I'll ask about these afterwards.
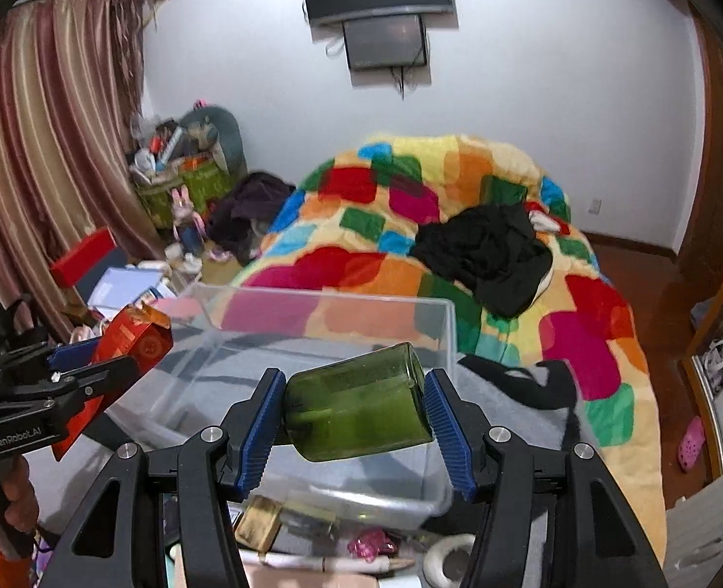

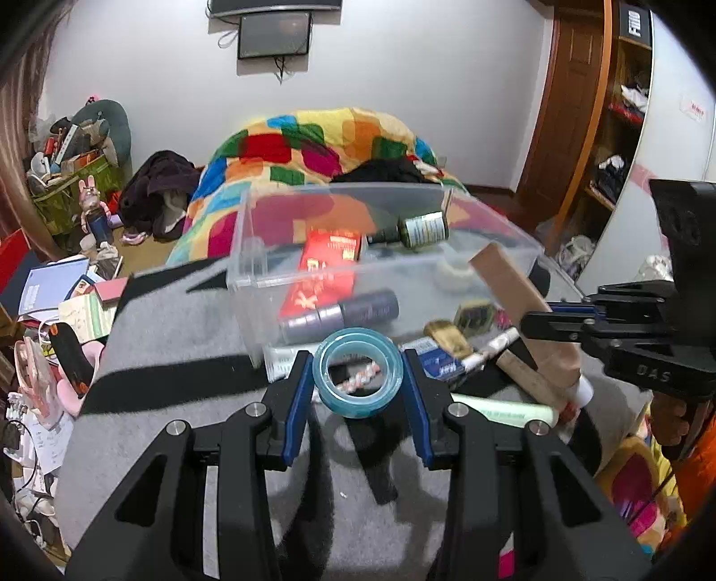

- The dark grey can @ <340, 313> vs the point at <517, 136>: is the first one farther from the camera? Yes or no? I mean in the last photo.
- no
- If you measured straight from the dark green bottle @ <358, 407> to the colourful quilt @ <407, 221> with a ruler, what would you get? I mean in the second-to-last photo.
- About 67.9 cm, straight-line.
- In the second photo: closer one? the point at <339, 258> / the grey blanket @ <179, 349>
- The grey blanket @ <179, 349>, I think.
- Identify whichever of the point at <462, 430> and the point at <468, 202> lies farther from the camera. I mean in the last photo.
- The point at <468, 202>, I'd say.
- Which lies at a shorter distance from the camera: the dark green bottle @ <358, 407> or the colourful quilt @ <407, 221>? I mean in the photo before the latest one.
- Looks like the dark green bottle.
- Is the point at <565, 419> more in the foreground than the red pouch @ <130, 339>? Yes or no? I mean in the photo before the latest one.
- no
